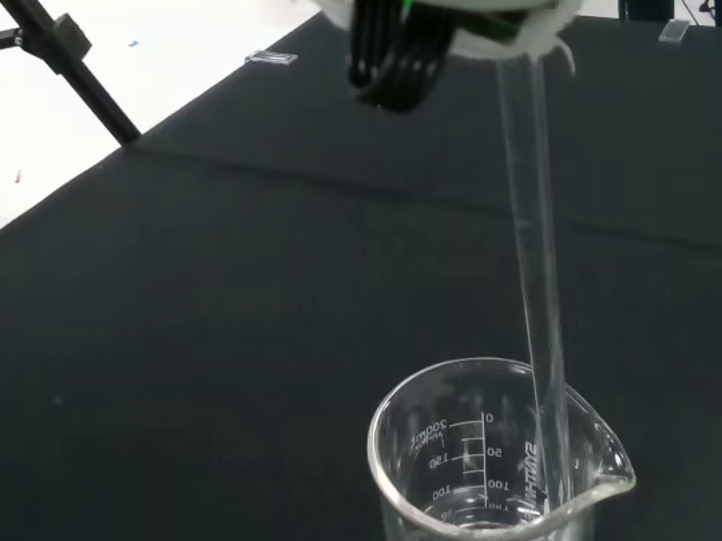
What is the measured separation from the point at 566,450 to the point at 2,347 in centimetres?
32.3

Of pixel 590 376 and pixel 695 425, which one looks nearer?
pixel 695 425

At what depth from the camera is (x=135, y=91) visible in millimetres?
2543

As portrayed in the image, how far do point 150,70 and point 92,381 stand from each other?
242.0 cm

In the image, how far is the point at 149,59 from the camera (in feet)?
9.00

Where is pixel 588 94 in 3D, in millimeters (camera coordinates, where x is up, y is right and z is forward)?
(134, 172, 618)

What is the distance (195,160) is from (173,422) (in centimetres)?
26.0

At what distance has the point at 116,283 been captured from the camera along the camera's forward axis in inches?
19.09

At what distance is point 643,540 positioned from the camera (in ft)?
1.03

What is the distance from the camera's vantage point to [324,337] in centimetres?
42.6

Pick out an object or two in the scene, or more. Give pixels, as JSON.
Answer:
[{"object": "clear glass beaker", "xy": [494, 480]}, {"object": "thin glass rod", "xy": [536, 279]}]

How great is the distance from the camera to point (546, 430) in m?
0.26

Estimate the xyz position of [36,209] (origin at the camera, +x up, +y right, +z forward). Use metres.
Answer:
(0.042, -0.221, 0.564)

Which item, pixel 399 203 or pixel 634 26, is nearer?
pixel 399 203

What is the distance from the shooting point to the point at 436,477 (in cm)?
28.4

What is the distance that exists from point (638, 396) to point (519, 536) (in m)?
0.18

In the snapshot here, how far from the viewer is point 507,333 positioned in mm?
414

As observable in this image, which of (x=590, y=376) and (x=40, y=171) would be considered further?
(x=40, y=171)
